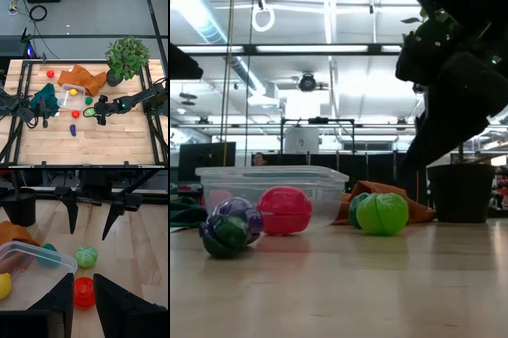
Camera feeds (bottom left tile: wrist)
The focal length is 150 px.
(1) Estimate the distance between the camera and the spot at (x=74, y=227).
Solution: Its depth is about 0.346 m.
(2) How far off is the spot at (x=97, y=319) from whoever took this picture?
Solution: It's about 0.258 m away.
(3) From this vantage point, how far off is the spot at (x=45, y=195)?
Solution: Around 0.679 m.
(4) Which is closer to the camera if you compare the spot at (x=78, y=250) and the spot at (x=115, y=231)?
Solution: It's the spot at (x=78, y=250).
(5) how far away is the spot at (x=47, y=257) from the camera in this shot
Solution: 0.287 m from the camera.
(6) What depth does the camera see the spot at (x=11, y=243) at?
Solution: It's about 0.304 m away.
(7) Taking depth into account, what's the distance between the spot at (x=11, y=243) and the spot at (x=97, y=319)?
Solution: 0.225 m or so.
